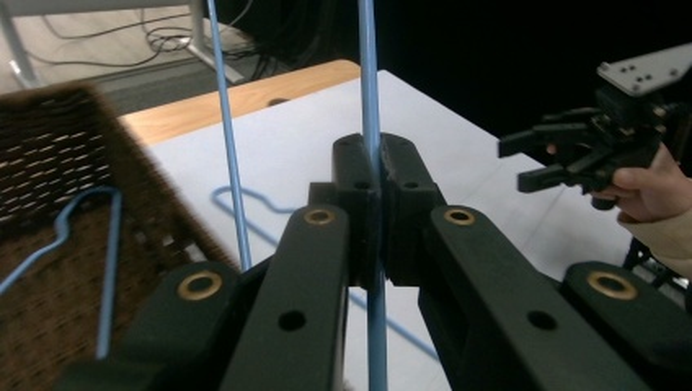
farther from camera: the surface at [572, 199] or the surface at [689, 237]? surface at [572, 199]
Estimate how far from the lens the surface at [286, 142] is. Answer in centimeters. 47.6
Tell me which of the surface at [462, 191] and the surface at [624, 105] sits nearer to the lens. surface at [624, 105]
